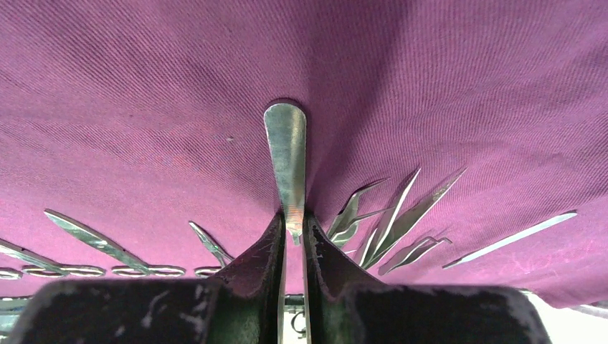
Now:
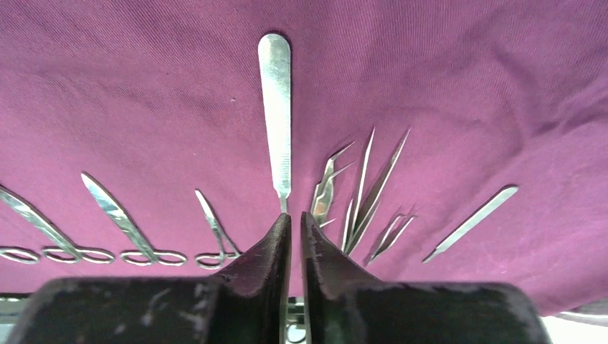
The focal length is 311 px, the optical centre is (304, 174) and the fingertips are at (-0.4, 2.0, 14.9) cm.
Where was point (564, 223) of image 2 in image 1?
out of view
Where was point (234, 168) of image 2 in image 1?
[234, 203]
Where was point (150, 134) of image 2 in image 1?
[123, 176]
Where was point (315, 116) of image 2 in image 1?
[343, 155]
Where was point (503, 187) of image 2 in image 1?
[560, 213]
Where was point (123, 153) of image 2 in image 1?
[91, 194]
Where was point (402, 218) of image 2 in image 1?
[431, 240]
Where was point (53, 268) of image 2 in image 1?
[39, 281]
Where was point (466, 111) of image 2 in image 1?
[546, 144]
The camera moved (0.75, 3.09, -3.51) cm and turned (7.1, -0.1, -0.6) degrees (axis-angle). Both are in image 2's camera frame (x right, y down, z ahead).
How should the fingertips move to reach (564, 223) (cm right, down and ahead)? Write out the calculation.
Same point in image 1: out of view, so can't triangulate
Estimated depth ≈ 22.3 cm
Right of the camera ≈ 19.0 cm
Down from the camera ≈ 3.6 cm
Offset = (right, down, depth) - fingertips = (19.0, 3.6, 22.3) - (-0.4, 2.0, 14.9) = (19.4, 1.6, 7.4) cm
Between the fingers? no
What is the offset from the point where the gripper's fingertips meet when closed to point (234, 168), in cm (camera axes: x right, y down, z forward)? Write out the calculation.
Same point in image 1: (234, 203)
Lens distortion: small
Corrected for the turn = (234, 203) rotated by (-7.1, 0.1, 0.6) degrees = (233, 242)
Shift in y = 242 - 168 = 74 px
Pixels from centre = 242 - 174 = 68 px
Depth = (focal length × move down - pixels from centre × move ahead) / shift = (311 × 3.09 - 68 × (-3.51)) / 74 = (960.99 - (-238.68)) / 74 = 1199.67 / 74 = 16.2 cm
Right of the camera = (x - centre x) × depth / focal length = (234 - 304) × 16.2 / 311 = -3.6 cm
Down from the camera = (y - centre y) × depth / focal length = (168 - 174) × 16.2 / 311 = -0.3 cm
Offset = (right, down, depth) - fingertips = (-3.6, -0.3, 16.2) - (-0.4, 2.0, 14.9) = (-3.2, -2.3, 1.3) cm
Between the fingers? no
